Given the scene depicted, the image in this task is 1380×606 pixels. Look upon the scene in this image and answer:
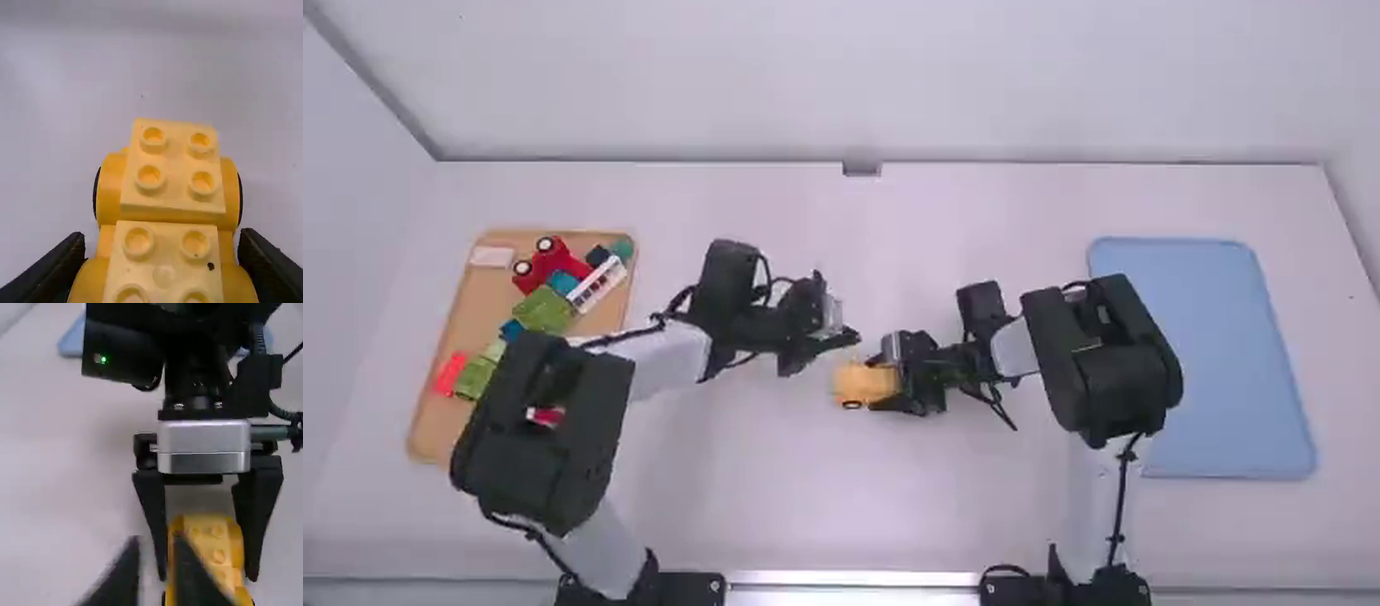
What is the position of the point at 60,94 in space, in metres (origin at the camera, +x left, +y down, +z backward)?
(0.068, -0.043, -0.188)

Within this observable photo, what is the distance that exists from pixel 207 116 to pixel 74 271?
13.0 centimetres

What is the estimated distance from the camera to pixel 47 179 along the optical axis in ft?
0.46

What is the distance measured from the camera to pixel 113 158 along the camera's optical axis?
0.334ft

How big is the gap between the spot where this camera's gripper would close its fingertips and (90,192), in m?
0.06

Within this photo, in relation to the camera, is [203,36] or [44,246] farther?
[203,36]

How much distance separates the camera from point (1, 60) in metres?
0.22

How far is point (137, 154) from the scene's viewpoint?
0.282 feet

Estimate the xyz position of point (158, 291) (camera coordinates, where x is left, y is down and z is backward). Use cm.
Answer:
(-0.2, 3.7, -6.5)

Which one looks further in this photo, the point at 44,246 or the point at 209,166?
the point at 44,246

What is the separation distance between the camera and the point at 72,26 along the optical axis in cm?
26.4

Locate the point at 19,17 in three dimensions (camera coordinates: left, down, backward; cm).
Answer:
(14.7, -14.9, -28.1)

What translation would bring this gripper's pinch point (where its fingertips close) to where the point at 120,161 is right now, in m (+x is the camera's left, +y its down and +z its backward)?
(0.017, -0.032, -0.006)

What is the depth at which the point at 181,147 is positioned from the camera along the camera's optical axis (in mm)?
89

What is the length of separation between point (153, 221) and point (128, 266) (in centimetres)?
1.6

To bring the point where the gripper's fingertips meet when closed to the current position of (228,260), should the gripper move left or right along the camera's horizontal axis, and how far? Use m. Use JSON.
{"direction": "right", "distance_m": 0.020}

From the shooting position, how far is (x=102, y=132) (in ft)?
0.53

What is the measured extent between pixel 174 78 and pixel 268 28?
0.443 ft

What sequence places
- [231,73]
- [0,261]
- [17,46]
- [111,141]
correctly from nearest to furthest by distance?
[0,261], [111,141], [231,73], [17,46]

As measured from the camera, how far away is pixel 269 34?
0.795 feet

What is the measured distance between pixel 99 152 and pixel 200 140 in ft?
0.25

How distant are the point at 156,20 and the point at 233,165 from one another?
227mm

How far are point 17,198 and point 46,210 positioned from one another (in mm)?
18

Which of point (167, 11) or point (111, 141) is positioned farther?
point (167, 11)

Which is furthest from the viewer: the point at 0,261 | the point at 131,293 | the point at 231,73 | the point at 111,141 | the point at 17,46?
the point at 17,46

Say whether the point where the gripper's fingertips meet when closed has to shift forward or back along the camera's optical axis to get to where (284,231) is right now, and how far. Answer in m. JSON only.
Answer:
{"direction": "forward", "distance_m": 0.019}

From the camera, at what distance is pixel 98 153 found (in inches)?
5.86
